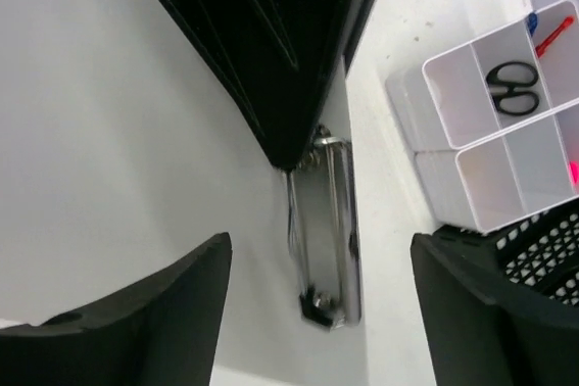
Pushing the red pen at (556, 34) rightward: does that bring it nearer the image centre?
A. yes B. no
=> B.
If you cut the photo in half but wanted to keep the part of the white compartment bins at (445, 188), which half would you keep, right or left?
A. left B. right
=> B.
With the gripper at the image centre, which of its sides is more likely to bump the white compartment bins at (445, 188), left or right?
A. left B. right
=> B.
